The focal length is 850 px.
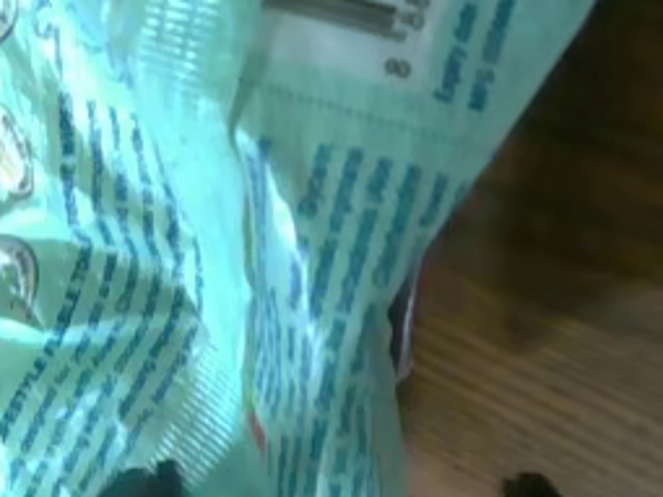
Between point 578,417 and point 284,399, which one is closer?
point 284,399

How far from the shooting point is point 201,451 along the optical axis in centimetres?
9.7

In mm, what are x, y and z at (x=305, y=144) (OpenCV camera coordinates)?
(-2, -9, 70)

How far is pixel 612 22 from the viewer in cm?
9.0

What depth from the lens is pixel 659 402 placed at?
0.10 m

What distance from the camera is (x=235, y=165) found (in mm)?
74

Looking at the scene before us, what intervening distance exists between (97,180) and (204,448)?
0.03 meters

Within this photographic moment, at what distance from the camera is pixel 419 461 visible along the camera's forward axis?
0.12 metres

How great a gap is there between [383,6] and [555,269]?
49 mm

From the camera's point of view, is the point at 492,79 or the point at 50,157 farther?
the point at 50,157

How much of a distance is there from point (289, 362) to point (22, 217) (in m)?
0.04

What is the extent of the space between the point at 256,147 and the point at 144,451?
4.6 cm

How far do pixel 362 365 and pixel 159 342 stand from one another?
0.03 meters

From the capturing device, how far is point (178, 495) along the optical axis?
0.315 feet

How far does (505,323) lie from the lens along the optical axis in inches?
4.33

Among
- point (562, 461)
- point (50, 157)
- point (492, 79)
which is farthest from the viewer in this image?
point (562, 461)

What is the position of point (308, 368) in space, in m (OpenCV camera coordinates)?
(-0.002, 0.011, 0.077)

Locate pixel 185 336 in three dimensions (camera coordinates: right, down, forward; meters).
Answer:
(-0.017, 0.010, 0.098)

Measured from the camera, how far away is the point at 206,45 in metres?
0.07

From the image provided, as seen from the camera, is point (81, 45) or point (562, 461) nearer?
point (81, 45)

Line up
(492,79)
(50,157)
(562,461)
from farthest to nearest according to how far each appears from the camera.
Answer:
(562,461) → (50,157) → (492,79)

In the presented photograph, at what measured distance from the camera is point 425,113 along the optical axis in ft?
0.22

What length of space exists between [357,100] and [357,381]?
0.03 meters
